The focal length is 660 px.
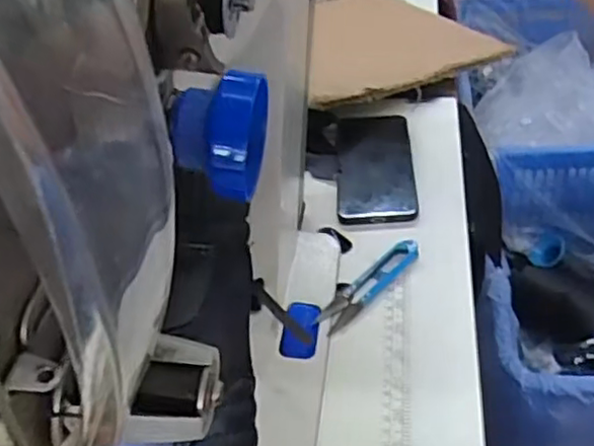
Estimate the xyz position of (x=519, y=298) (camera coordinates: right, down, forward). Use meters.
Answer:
(0.351, 0.120, 1.026)

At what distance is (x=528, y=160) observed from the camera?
1.042 meters

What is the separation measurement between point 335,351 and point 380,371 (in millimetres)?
40

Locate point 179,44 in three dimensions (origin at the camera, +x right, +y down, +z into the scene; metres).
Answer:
(-0.029, -0.045, 0.169)

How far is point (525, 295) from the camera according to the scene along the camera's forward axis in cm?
102.8

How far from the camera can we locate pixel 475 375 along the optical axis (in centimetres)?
51.5

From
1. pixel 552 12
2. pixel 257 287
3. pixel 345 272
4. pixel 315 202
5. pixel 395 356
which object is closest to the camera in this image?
pixel 257 287

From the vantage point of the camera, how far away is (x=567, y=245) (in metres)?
1.101

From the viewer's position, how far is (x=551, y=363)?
990 millimetres

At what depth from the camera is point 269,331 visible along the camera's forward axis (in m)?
0.524

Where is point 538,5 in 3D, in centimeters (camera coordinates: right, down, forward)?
(69.4, -62.5, 180.9)

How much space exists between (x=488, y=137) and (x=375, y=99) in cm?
57.7

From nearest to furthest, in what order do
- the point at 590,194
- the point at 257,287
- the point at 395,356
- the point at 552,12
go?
the point at 257,287 < the point at 395,356 < the point at 590,194 < the point at 552,12

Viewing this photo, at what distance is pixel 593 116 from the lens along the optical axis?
3.682ft

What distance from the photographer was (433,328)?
0.543 metres

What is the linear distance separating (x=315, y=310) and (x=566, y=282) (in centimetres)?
63.6

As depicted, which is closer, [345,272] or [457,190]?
[345,272]

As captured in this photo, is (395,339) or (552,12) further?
(552,12)

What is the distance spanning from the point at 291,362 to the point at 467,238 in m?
0.213

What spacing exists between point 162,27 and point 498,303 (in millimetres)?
685

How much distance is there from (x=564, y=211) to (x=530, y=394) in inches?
18.98

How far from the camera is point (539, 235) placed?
1113mm

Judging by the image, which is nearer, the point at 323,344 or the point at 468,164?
the point at 323,344
